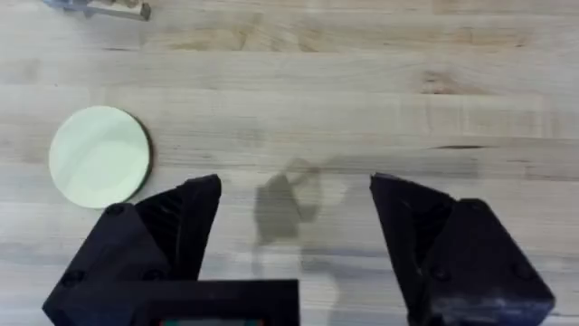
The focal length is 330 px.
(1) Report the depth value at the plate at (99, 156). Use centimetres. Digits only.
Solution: 37.8
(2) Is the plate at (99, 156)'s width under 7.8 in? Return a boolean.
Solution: True
